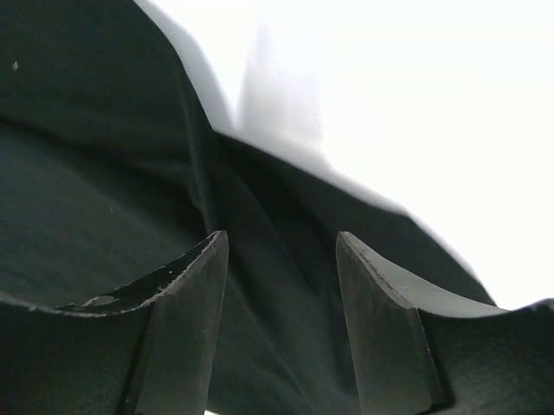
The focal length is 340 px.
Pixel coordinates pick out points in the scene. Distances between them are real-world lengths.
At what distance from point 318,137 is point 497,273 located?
16.0 cm

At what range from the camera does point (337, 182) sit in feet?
0.703

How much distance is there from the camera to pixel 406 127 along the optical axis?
0.658 ft

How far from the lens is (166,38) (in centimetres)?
18.9

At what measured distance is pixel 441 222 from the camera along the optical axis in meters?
0.222

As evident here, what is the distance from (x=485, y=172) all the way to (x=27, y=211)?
0.994 ft

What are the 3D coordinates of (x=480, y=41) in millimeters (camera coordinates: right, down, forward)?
(109, -91, 181)

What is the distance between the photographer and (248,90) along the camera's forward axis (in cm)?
19.8

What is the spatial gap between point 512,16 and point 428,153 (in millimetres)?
80

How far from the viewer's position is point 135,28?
0.613 feet

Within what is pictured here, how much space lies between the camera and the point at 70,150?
8.27 inches

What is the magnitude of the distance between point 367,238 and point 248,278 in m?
0.084

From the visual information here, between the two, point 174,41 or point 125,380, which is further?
point 174,41

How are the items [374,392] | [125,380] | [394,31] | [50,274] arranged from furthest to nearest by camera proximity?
[50,274], [394,31], [374,392], [125,380]

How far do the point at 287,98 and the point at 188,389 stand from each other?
0.517ft

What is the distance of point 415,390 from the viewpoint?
6.7 cm

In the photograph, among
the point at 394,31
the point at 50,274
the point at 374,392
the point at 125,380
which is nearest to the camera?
the point at 125,380

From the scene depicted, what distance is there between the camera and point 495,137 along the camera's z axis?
20.1 cm

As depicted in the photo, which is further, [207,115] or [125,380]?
[207,115]

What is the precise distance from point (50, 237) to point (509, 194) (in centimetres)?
31.3

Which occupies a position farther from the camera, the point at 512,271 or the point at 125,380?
the point at 512,271

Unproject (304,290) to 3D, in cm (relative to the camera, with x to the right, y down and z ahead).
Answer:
(1.6, 5.5, 22.6)

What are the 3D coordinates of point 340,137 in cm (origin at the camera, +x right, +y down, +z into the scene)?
(3.6, -4.4, 20.4)
